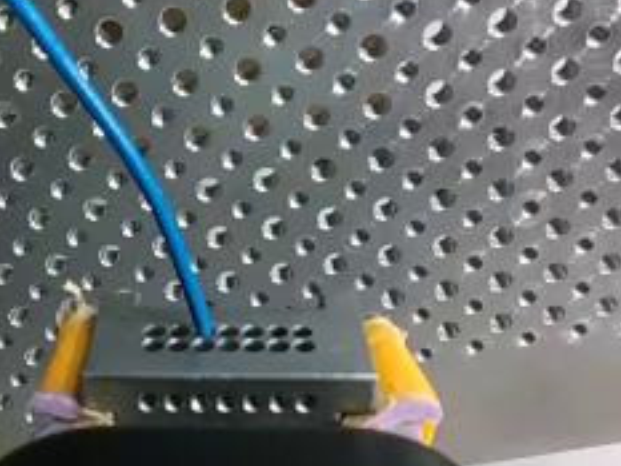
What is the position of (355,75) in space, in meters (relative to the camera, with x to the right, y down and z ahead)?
(0.014, -0.051, 0.260)

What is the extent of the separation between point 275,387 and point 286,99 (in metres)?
0.168

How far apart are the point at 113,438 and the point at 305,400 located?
3.5 cm

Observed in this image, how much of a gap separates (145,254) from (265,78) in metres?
0.079

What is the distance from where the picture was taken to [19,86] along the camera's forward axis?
0.248 m

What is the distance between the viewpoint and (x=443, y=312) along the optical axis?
0.316 m

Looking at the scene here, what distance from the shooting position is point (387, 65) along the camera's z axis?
0.852ft

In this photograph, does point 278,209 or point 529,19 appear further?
point 278,209

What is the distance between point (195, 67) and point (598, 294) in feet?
0.580

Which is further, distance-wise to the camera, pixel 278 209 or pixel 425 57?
pixel 278 209

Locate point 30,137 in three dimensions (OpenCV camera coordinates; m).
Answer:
(-0.092, -0.032, 0.256)

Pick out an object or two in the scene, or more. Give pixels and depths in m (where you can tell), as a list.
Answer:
- grey connector (225, 390): 0.107 m
- cable (78, 81)

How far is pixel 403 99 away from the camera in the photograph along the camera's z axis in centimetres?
26.7

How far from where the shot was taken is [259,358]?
0.110 metres

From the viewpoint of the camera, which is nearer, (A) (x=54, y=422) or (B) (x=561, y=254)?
(A) (x=54, y=422)

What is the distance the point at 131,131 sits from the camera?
26.0 cm

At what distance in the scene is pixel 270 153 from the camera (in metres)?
0.270

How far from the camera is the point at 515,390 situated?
13.48 inches
